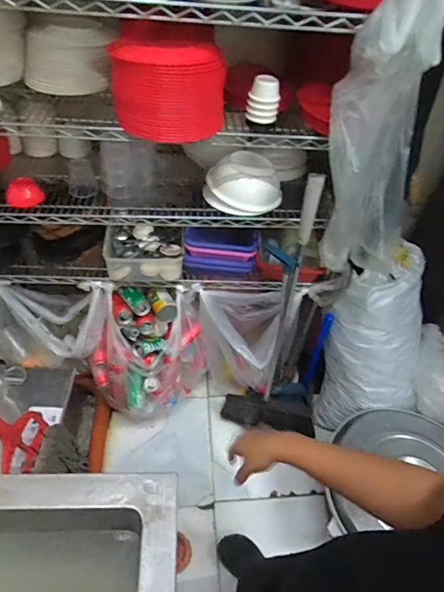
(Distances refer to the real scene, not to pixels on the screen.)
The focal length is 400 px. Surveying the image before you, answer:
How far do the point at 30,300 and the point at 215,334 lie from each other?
632 millimetres

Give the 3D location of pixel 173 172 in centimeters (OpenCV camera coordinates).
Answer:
(-16.5, -41.9, 132.1)

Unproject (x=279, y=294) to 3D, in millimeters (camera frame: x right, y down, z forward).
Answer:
(179, -5, 1260)

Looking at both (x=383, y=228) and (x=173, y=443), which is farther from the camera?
(x=173, y=443)

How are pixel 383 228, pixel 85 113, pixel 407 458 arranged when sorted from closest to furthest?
pixel 383 228 < pixel 85 113 < pixel 407 458

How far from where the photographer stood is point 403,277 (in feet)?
3.999

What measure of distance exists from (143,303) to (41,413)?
435 mm

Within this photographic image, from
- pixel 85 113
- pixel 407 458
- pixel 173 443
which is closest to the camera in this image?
pixel 85 113

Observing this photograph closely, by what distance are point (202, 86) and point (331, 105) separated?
29.0 centimetres

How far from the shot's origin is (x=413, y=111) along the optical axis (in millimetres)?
782

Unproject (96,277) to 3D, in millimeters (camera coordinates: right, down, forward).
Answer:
(-389, -57, 1216)

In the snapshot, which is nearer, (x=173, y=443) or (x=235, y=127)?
(x=235, y=127)

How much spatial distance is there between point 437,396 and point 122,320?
1022 millimetres

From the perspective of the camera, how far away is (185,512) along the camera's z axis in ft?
4.277

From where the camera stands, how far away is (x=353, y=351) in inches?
51.41

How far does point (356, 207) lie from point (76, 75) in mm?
802

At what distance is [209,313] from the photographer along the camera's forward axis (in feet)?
4.268

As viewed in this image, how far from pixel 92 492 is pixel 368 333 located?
0.935 m

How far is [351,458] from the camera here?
50.5cm

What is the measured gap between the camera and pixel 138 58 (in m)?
0.755

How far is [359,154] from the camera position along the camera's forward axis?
868 mm

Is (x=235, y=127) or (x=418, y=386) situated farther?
(x=418, y=386)

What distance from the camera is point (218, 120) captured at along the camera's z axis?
923 mm
